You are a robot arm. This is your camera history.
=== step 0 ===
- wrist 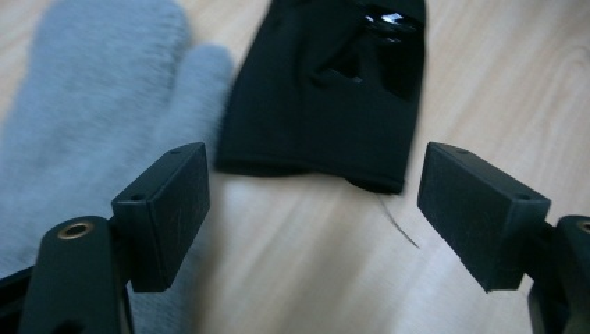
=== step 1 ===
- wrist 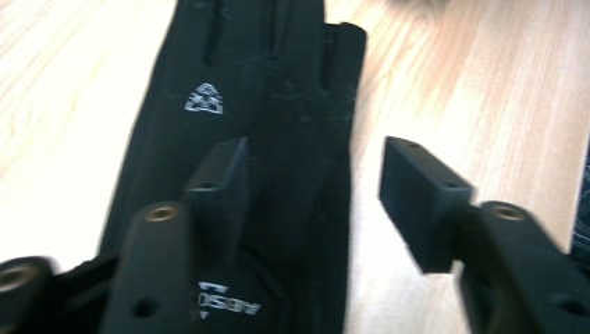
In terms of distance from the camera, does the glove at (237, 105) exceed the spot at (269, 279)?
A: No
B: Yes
B
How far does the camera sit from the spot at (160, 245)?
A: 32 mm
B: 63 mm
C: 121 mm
B
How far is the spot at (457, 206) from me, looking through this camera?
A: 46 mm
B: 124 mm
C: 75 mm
C
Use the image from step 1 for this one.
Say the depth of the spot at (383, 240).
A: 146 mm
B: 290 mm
A
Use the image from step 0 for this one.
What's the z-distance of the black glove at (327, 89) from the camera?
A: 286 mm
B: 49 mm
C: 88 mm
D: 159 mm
D
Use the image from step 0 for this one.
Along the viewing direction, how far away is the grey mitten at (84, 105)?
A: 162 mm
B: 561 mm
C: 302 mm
A
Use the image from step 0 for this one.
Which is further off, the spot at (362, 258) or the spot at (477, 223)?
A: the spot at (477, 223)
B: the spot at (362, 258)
B
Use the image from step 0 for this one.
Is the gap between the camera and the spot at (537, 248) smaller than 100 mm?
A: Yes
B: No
A
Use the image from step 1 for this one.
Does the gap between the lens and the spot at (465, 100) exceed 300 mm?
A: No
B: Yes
A
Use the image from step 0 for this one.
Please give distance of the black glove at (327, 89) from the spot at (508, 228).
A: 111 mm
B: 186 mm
A
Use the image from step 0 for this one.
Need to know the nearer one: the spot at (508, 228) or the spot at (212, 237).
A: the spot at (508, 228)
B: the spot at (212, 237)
A
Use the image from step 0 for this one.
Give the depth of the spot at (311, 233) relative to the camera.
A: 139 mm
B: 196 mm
A
